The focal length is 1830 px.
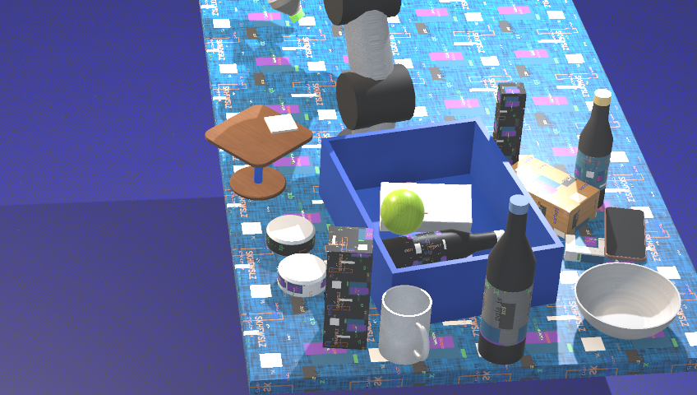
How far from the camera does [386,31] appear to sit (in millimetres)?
3318

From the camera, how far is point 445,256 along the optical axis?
3134 millimetres

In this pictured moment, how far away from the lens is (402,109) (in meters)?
3.33

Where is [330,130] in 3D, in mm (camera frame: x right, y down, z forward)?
(-35, -128, 3500)

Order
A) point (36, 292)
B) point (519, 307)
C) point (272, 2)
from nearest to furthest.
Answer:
1. point (519, 307)
2. point (272, 2)
3. point (36, 292)

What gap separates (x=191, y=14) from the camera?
5.10 meters

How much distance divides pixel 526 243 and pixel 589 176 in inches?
18.38

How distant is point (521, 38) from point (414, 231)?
2.560 feet

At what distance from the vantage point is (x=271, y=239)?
3.16 meters

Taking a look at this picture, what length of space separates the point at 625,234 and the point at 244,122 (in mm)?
711

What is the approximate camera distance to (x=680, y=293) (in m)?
3.14

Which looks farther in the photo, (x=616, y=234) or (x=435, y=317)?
(x=616, y=234)

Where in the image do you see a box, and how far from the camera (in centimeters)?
(348,287), 290.7 centimeters

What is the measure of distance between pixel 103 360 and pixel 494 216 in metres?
1.04

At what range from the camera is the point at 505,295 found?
9.466ft

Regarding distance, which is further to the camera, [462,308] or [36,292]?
[36,292]

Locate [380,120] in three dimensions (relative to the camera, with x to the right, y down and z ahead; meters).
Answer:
(0.057, -0.139, 3.327)

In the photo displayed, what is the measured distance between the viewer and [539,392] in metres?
3.88
